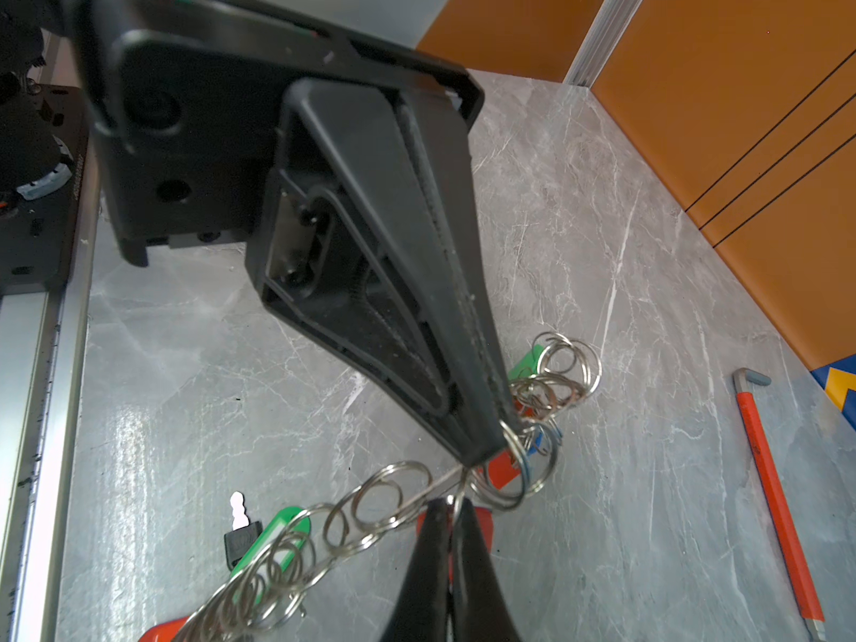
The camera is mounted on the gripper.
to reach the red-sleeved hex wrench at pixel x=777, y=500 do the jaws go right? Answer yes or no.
Yes.
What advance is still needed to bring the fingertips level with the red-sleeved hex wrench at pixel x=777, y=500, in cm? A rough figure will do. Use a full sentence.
Measured along the approach axis, the fingertips are short of the red-sleeved hex wrench at pixel x=777, y=500 by 15 cm.
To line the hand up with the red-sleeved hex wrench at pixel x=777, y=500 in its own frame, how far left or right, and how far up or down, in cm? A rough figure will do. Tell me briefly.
Shift 30 cm to the right and 20 cm down.
